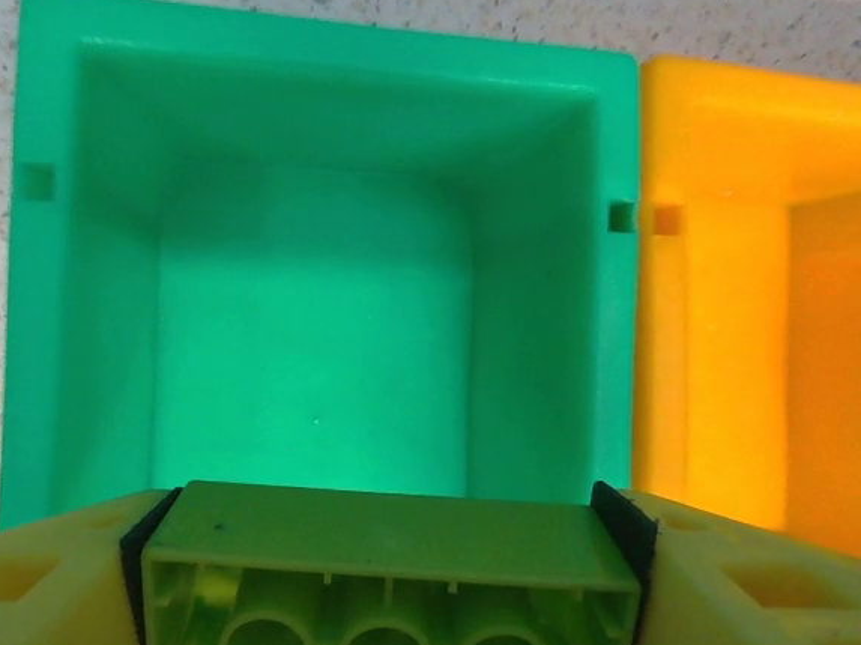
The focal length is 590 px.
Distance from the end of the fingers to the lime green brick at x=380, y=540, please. 1.7 cm
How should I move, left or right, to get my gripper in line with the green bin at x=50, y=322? left
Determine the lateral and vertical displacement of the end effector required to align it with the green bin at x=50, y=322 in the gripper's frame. 6.0 cm to the left; 2.4 cm up
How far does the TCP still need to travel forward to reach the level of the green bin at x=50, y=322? 2.1 cm
